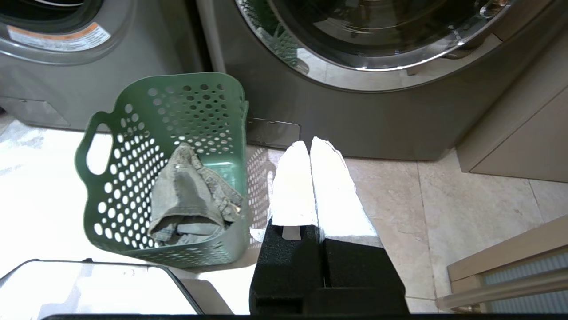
between the spot at pixel (493, 39) and the basket near (147, 133) which is further from camera
1. the basket near (147, 133) 2. the spot at pixel (493, 39)
1.
Which lies at a shorter distance from the camera: the spot at pixel (360, 136) or the clothes near (191, 195)?
1. the clothes near (191, 195) 2. the spot at pixel (360, 136)
1.
What's the distance between the clothes near (191, 195) and the basket near (147, 133)?
1. 26.6 cm 2. 13.4 cm 3. 18.9 cm 4. 37.4 cm
3.
how far away is the spot at pixel (493, 39) from the spot at pixel (269, 125)
1. 105.1 cm 2. 52.4 cm 3. 26.1 cm
2.
Is the spot at pixel (291, 37) less than 90 cm away from where the picture was taken?
1. No 2. Yes
2.
Quick one: depth of the spot at pixel (491, 274)?
1. 120.2 cm 2. 56.2 cm
2.
